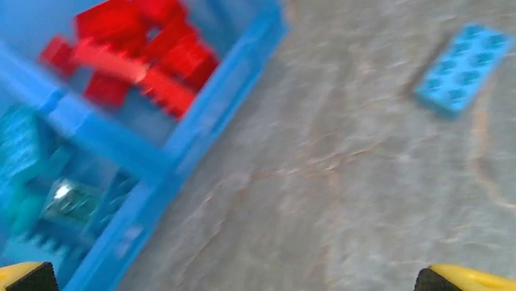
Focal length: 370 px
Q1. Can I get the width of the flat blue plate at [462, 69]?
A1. approximately 3.3 centimeters

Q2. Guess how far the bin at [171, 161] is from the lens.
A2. approximately 26.0 centimeters

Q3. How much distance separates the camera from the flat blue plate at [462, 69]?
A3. approximately 25.3 centimeters

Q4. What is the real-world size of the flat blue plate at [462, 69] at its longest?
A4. approximately 6.6 centimeters

